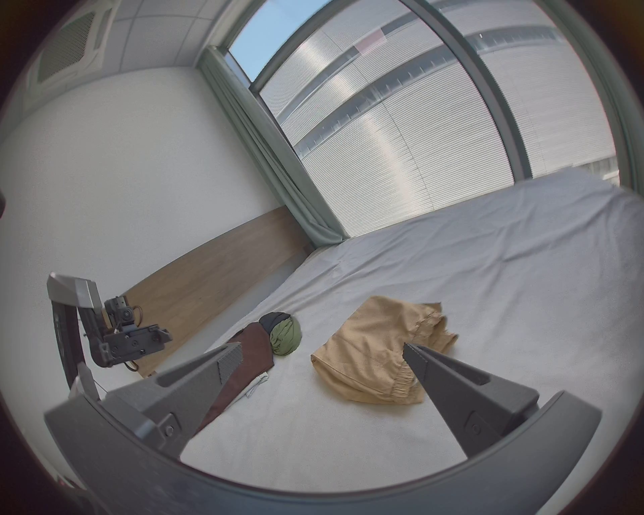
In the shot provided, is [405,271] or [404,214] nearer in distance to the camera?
[405,271]

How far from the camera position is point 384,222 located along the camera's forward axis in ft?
3.959

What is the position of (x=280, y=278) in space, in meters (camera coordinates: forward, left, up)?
(1.225, 0.287, -0.146)

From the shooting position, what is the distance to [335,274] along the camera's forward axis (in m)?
0.824

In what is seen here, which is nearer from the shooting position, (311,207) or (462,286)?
(462,286)

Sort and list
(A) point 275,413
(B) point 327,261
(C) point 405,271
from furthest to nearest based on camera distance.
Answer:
(B) point 327,261
(C) point 405,271
(A) point 275,413

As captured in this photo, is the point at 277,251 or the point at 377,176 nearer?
the point at 377,176

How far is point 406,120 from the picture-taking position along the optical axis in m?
0.829

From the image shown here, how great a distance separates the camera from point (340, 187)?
123.5cm

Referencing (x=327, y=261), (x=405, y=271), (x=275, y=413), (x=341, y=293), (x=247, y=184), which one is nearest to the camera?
(x=275, y=413)

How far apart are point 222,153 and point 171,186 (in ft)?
1.711

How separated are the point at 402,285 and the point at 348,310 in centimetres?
18.2

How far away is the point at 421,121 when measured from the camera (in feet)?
2.588

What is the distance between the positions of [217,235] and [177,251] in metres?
0.274

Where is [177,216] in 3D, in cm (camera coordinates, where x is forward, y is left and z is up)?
(85.6, 87.5, 25.5)

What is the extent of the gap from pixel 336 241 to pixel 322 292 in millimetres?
697

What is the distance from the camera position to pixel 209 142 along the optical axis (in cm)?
109.6

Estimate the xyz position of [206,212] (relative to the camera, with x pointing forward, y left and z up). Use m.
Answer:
(0.994, 0.753, 0.301)

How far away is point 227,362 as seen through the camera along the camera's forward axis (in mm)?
74

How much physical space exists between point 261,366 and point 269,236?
3.189ft

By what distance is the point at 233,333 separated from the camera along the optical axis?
0.751 m

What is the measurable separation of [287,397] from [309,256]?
111.0 centimetres

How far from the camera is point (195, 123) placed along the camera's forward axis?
1.022 metres
